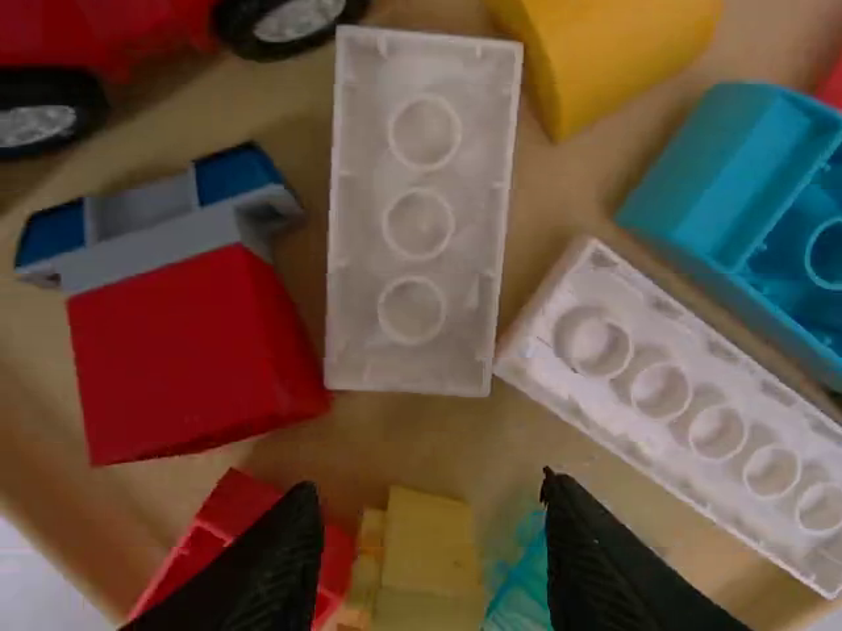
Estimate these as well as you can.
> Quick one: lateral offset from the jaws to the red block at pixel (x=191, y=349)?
The left/right displacement of the red block at pixel (x=191, y=349) relative to the tool tip is 1.5 in left.
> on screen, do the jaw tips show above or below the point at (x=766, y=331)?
In the picture, the jaw tips are below the point at (x=766, y=331).
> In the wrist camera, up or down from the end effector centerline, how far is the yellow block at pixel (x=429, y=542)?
Viewed through the wrist-mounted camera, the yellow block at pixel (x=429, y=542) is displaced vertically from the gripper's boresight by 0.4 in down.
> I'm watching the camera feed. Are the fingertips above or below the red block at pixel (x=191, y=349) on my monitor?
The fingertips appear below the red block at pixel (x=191, y=349) in the picture.
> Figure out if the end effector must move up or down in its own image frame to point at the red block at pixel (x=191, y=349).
In this camera frame, the fingers aim at the red block at pixel (x=191, y=349) once they move up.
